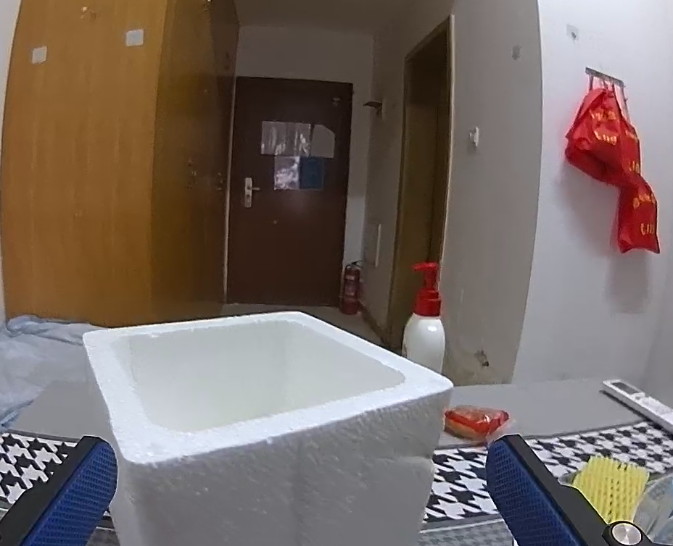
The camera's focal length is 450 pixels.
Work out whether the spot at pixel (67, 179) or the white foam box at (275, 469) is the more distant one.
The spot at pixel (67, 179).
